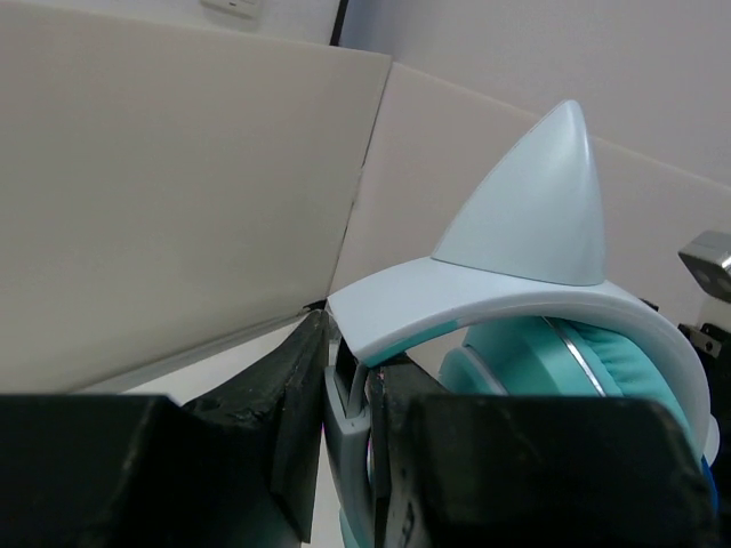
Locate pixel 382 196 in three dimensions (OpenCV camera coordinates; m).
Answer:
(0.034, -0.167, 0.923)

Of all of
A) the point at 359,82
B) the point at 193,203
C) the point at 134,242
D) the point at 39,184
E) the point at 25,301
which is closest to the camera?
the point at 39,184

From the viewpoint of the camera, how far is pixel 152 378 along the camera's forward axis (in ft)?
2.427

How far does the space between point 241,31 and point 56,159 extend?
28.9 cm

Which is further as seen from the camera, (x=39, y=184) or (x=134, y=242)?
(x=134, y=242)

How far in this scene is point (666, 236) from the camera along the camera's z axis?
61.9 centimetres

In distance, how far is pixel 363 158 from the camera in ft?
2.998

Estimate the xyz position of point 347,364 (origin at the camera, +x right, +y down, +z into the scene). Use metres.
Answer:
(-0.004, 0.020, 0.104)

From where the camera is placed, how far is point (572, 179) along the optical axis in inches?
4.21

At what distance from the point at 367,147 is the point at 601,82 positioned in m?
0.435

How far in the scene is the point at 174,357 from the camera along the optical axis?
2.607ft

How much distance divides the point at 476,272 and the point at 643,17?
0.657 meters

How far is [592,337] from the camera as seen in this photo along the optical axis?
11.9 cm

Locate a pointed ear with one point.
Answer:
(538,206)

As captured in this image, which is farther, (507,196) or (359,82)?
(359,82)

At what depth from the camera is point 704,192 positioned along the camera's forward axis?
576 millimetres

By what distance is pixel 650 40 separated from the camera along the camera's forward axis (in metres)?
0.572

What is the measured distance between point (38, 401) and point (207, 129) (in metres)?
0.652
